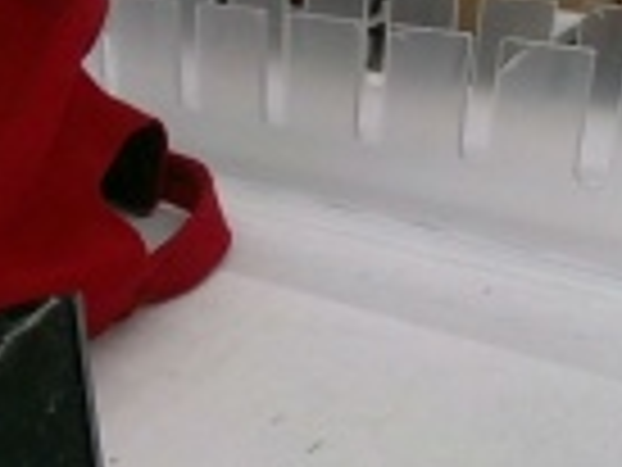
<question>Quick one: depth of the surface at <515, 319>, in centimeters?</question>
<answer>The surface at <515, 319> sits 27.3 centimeters from the camera.</answer>
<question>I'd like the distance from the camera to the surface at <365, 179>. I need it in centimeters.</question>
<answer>From the lens, the surface at <365, 179> is about 33.6 centimeters away.</answer>
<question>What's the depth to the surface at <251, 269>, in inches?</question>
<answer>The camera sees the surface at <251, 269> at a depth of 12.2 inches.</answer>
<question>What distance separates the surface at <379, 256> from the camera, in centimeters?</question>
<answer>Seen from the camera, the surface at <379, 256> lies at a depth of 31.5 centimeters.</answer>
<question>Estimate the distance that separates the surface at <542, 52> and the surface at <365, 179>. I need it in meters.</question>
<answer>The surface at <542, 52> and the surface at <365, 179> sit about 0.079 meters from each other.</answer>
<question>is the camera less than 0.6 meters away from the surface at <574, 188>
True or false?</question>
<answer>True.</answer>
